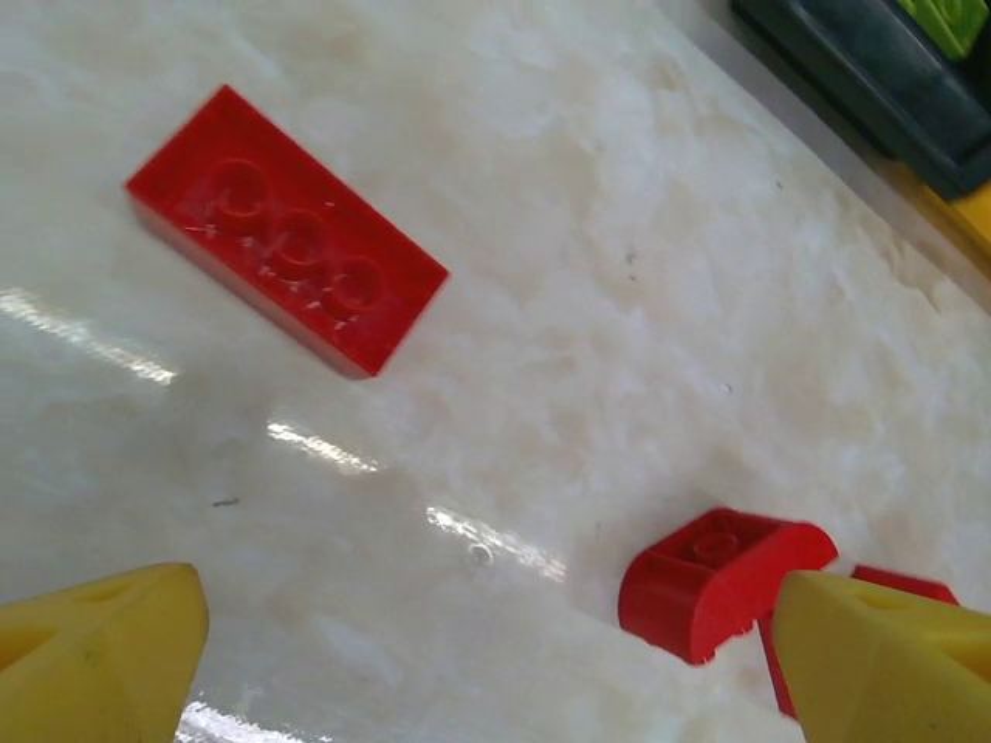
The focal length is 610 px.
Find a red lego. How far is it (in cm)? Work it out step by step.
Position in the image: (233, 192)
Edge pixels: (170, 141), (402, 336)
Size in the image = sqrt((402 - 170)^2 + (336 - 141)^2) = 303 px
Physical size: about 6.3 cm
Distance = focal length * physical size / size in the image = 610 * 6.3 / 303 = 12.7 cm
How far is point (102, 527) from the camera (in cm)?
13.4
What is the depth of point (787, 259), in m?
0.229
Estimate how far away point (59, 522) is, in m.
0.131
